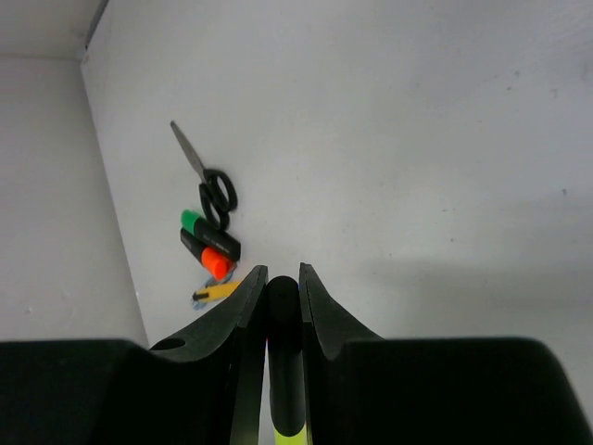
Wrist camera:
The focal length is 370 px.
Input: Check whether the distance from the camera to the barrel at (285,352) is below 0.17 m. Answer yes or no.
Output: Yes.
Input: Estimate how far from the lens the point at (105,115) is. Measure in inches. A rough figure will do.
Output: Roughly 25 in.
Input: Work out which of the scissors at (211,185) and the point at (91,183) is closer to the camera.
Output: The scissors at (211,185).
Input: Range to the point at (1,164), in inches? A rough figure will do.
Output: Roughly 25 in.
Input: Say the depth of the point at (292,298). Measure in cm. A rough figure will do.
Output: Roughly 13 cm.
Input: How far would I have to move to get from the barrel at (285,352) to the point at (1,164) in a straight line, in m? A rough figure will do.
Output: Roughly 0.75 m.
